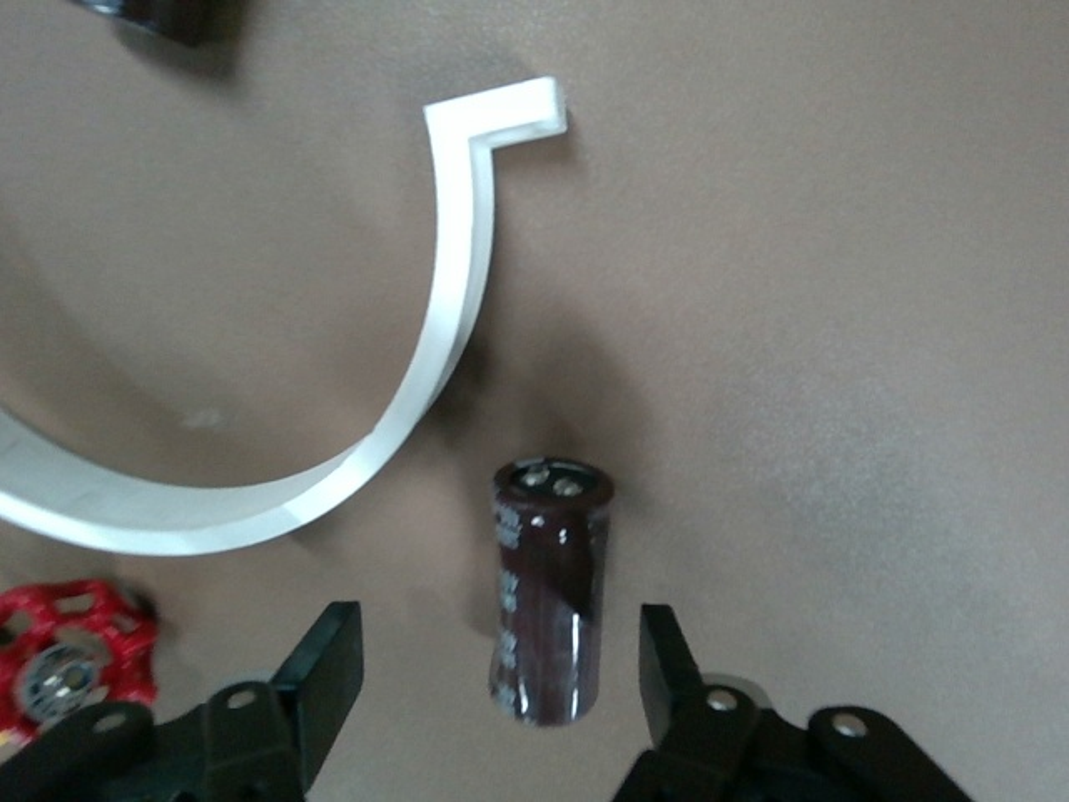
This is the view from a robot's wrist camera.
how long is the thing, the electrolytic capacitor located at (550, 588)
[A] 66 mm [B] 121 mm
Answer: [A] 66 mm
Edge to edge, how wide is the electrolytic capacitor located at (550, 588)?
[A] 44 mm [B] 25 mm [C] 77 mm [D] 136 mm
Answer: [B] 25 mm
Find the distance between the white curved strip located at (420, 370) and the camera.
[A] 140 mm [B] 200 mm [C] 286 mm [D] 98 mm
Answer: [A] 140 mm
